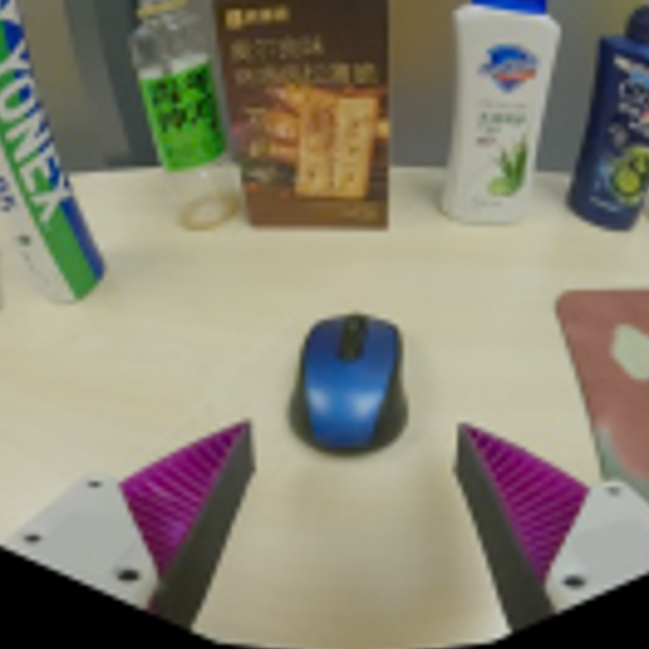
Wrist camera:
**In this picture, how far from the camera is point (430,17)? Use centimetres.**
37.2 centimetres

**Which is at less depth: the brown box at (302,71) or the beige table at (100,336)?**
the brown box

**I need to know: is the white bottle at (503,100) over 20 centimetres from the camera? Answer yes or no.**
yes

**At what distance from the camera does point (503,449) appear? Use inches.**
5.4 inches

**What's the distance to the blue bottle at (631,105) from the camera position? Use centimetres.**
23.4 centimetres

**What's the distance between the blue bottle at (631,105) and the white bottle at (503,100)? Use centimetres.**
11.1 centimetres

